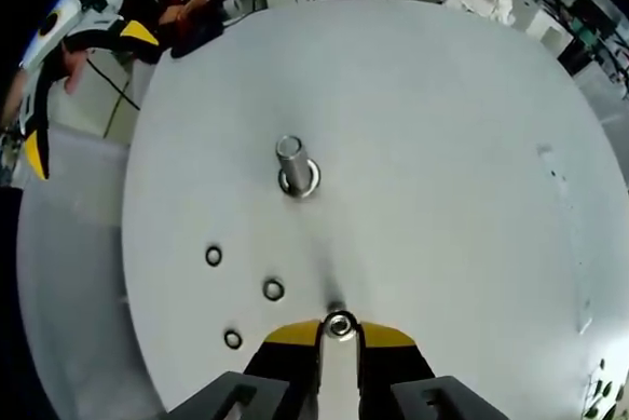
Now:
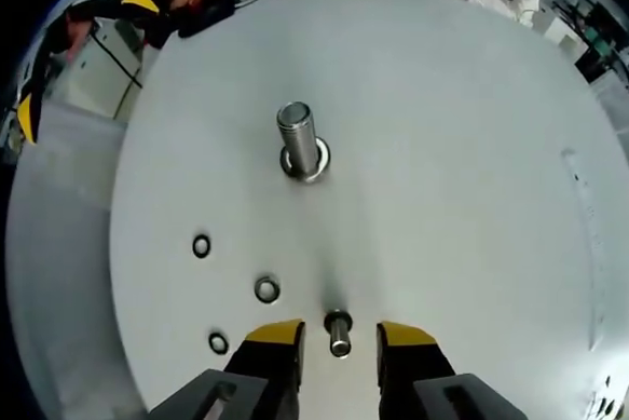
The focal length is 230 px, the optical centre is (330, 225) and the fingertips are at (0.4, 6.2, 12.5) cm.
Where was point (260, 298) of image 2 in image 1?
[268, 297]
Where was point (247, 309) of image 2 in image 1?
[256, 307]
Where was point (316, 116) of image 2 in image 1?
[306, 139]
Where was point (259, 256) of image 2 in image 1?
[265, 261]
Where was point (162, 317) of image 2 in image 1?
[179, 321]
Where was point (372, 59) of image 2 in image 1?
[355, 77]
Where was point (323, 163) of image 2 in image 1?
[315, 181]
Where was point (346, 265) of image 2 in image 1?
[340, 266]
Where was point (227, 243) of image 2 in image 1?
[235, 252]
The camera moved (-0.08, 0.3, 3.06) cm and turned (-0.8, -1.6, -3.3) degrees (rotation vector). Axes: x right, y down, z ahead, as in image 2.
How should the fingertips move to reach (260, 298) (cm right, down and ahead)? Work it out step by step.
In image 1: (268, 297)
Lens distortion: small
With the camera's turn undone = (268, 297) rotated by (0.8, 1.6, 3.3) degrees = (271, 290)
Shift in x = 271 - 260 = 11 px
Pixels from centre = 271 - 330 = -59 px
Depth = (focal length * move right - pixels from centre * move ahead) / shift = (230 * (-0.08) - (-59) * 3.06) / 11 = (-18.4 - (-180.54)) / 11 = 162.14 / 11 = 14.7 cm
Right of the camera ~ -4.8 cm
Down from the camera ~ 5.1 cm
Offset = (right, down, depth) - fingertips = (-4.8, 5.1, 14.7) - (0.4, 6.2, 12.5) = (-5.2, -1.1, 2.2) cm
Would the fingertips close on that exact spot? no
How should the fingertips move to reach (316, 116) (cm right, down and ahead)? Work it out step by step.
In image 1: (306, 139)
Lens distortion: too large to triangulate
Depth ~ 18.0 cm
Right of the camera ~ -1.2 cm
Down from the camera ~ -9.3 cm
Offset = (right, down, depth) - fingertips = (-1.2, -9.3, 18.0) - (0.4, 6.2, 12.5) = (-1.6, -15.5, 5.5) cm
Would the fingertips close on that exact spot? no
